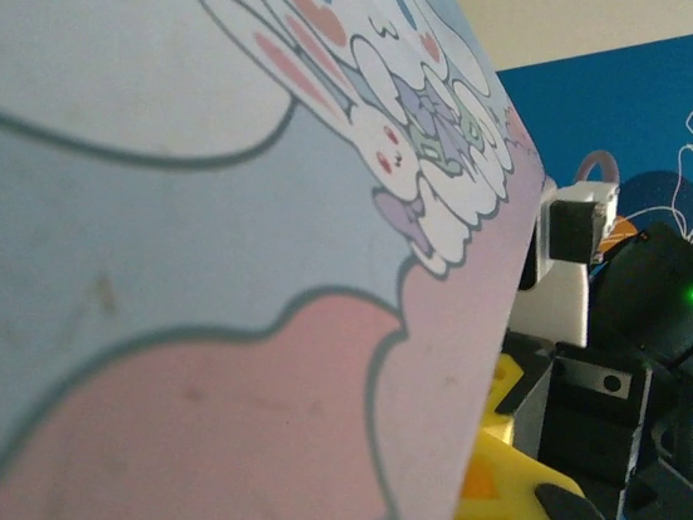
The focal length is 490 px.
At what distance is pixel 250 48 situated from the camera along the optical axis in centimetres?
6.2

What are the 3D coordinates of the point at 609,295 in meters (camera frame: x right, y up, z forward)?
(0.132, -0.018, 0.244)

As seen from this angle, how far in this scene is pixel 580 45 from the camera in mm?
590

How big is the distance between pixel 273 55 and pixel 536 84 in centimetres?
62.8

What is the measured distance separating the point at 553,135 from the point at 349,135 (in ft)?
2.01

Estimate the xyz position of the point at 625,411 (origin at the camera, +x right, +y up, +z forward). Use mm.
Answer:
(103, -56, 181)

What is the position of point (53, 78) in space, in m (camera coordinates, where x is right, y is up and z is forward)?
(-0.024, 0.015, 0.041)

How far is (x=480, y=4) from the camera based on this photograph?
2.022 ft

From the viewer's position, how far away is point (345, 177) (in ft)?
0.22

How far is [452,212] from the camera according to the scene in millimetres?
87

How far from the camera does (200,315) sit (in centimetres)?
4.3

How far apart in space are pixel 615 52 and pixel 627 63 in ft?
0.06

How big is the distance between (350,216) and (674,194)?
2.139ft

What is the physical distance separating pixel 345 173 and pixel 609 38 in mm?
657

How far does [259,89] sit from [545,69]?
0.64 metres

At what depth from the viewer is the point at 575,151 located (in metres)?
0.60

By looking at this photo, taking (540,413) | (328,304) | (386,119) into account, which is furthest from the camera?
(540,413)

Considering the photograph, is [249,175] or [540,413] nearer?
[249,175]

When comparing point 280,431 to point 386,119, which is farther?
point 386,119

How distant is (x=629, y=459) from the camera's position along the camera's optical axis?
0.570 ft

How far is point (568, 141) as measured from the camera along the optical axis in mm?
605

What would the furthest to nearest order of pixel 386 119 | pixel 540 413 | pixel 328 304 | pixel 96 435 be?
pixel 540 413, pixel 386 119, pixel 328 304, pixel 96 435

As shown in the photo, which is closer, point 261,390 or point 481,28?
point 261,390
